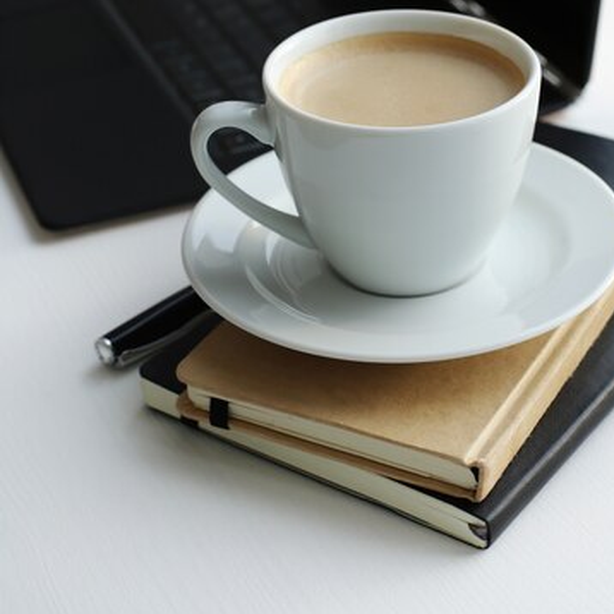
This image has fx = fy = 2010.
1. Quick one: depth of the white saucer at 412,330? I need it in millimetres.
about 631 mm
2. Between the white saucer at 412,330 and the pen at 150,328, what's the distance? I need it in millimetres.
about 100 mm
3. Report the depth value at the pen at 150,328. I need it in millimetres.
about 680 mm
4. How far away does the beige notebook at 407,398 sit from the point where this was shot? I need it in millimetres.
about 620 mm
